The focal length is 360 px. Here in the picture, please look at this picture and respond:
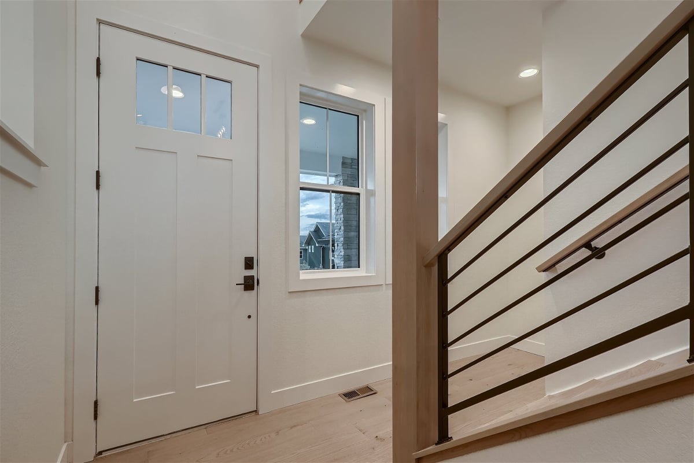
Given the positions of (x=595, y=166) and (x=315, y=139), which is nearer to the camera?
(x=595, y=166)

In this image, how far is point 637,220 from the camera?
178 cm

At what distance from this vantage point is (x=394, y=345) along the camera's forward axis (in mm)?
1495

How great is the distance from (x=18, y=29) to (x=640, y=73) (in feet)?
6.84

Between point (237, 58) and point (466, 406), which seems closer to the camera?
point (466, 406)

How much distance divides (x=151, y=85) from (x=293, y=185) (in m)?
1.04

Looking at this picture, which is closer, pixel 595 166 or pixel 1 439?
pixel 1 439

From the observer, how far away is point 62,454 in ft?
5.85

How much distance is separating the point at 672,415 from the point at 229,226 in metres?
2.17

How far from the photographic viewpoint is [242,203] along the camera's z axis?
2.36m

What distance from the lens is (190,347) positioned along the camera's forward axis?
7.18ft

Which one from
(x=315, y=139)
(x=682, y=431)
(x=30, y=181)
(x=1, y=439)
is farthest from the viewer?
(x=315, y=139)

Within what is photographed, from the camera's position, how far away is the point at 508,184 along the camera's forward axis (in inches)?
42.6

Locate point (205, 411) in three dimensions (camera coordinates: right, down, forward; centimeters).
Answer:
(-87, 111, 222)

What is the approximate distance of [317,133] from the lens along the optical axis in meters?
2.84

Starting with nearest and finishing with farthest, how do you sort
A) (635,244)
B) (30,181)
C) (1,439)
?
1. (1,439)
2. (30,181)
3. (635,244)

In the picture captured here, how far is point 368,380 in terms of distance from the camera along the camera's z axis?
2.86 metres

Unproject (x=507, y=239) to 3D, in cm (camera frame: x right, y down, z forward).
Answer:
(167, 8, 374)

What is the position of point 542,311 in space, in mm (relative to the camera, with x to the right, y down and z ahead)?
(1956, 800, 3602)

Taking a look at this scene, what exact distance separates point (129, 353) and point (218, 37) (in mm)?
2004

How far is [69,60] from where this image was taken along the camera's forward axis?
1.88 m

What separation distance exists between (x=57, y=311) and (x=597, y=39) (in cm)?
325

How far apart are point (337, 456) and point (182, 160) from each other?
1901mm
